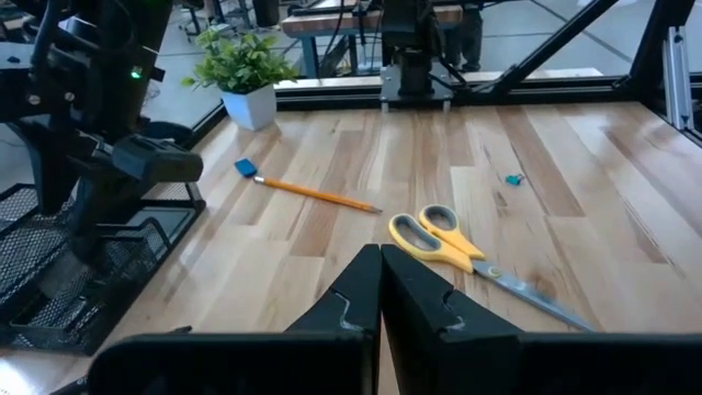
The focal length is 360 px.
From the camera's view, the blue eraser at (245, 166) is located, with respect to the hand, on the left.
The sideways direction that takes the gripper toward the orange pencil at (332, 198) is left.
